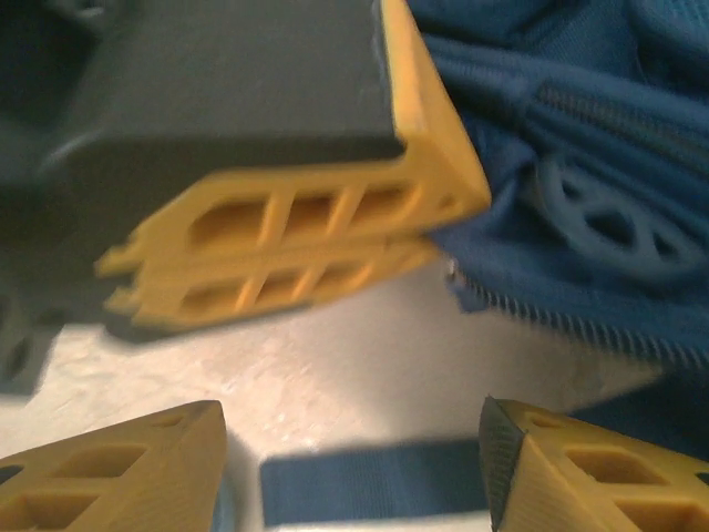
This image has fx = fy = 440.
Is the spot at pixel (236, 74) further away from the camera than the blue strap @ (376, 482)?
no

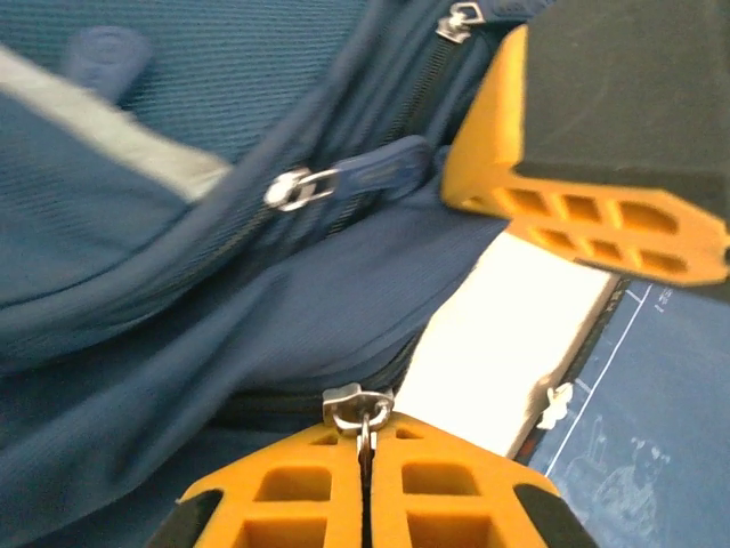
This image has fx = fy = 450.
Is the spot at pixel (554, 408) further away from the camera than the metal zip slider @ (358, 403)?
yes

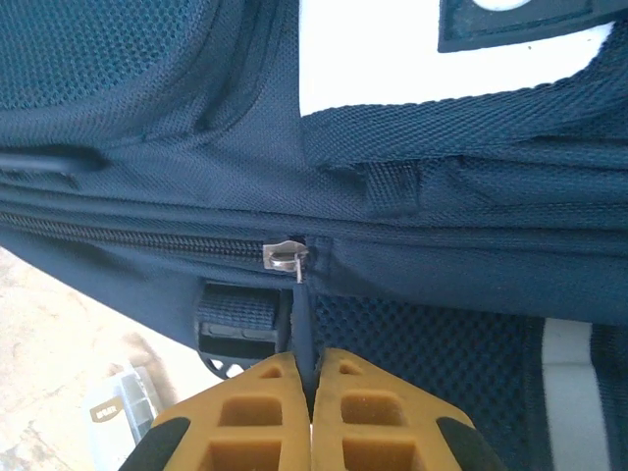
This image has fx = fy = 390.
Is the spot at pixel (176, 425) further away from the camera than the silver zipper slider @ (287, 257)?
no

